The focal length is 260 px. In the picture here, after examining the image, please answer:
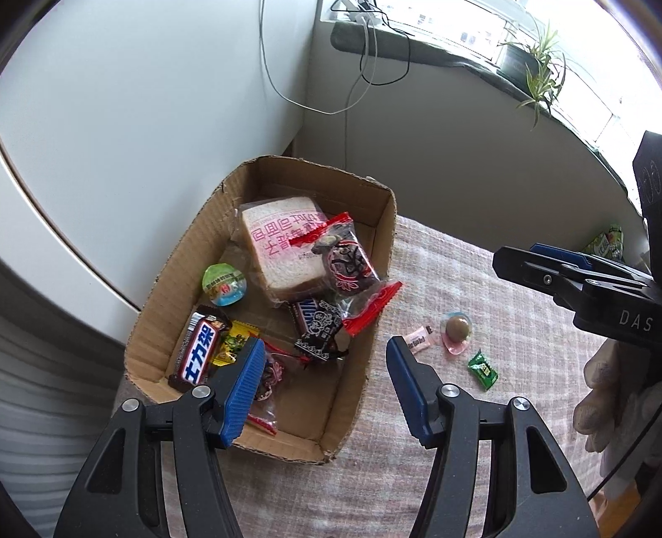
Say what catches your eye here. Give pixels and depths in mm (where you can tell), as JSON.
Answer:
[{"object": "green packet", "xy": [607, 242]}, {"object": "green candy", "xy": [482, 369], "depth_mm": 227}, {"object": "jelly cup", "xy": [225, 284], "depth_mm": 217}, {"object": "plant", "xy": [543, 70]}, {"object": "white appliance", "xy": [123, 124]}, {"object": "pink candy", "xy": [419, 341], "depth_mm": 237}]

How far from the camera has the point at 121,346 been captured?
0.174m

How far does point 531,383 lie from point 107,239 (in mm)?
479

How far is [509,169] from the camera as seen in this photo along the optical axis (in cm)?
55.6

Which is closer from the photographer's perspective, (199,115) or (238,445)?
(238,445)

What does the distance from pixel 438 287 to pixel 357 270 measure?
0.473ft

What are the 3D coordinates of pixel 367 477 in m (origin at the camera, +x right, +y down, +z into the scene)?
(0.033, 0.181, 0.167)

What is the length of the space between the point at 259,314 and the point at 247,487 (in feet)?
0.536

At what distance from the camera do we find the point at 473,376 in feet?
0.752

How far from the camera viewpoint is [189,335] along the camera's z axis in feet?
0.611

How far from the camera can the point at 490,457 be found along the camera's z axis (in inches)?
7.03

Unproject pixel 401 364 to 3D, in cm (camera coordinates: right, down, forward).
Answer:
(2.8, 3.7, 9.3)

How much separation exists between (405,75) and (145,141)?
0.555 m

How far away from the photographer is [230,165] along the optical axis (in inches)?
13.14

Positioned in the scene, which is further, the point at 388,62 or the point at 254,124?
the point at 388,62

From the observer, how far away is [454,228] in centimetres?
79.9

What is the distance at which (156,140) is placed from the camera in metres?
0.171

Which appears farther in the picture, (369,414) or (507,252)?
(369,414)
